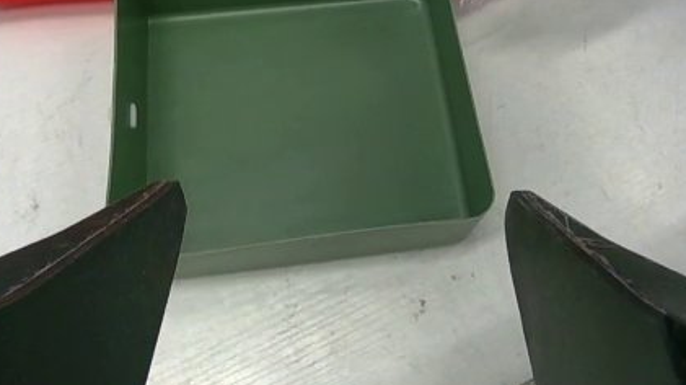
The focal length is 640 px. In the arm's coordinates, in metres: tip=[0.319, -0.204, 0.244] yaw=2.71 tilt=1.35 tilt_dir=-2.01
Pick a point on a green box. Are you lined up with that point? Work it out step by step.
Green box: at (292, 80)
Spot straight below the gripper: (340, 344)
Gap right in the picture ~ -0.035 m
Gap up in the picture ~ 0.163 m
Picture right, in the arm's axes = (cos(yaw), sin(yaw)) = (cos(2.71), sin(2.71)) = (-0.908, 0.418)
Picture up, in the arm's axes = (-sin(yaw), cos(yaw)) = (-0.418, -0.908)
Move = gap right * picture right + gap up * picture up = -0.035 * (-0.908, 0.418) + 0.163 * (-0.418, -0.908) = (-0.036, -0.163) m
New position = tip + move = (0.319, -0.204) + (-0.036, -0.163) = (0.283, -0.367) m
Distance to move = sqrt((-0.036)**2 + (-0.163)**2) = 0.167 m
Lined up (within 0.02 m)? 0.167 >= 0.02, so no
